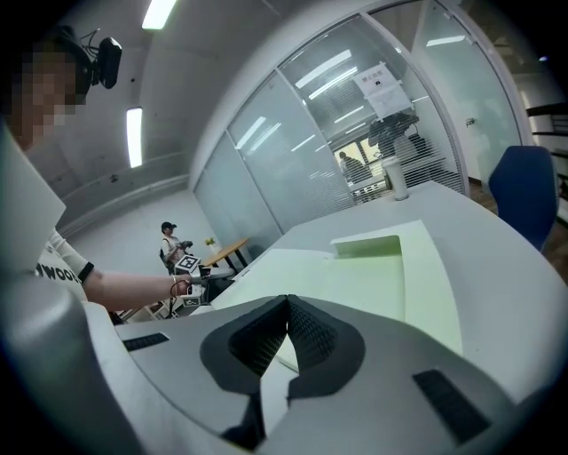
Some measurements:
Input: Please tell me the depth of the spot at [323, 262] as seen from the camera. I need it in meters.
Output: 0.385 m.
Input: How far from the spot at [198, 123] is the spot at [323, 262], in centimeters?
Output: 300.4 cm.
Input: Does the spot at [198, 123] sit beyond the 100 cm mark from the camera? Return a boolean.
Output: True
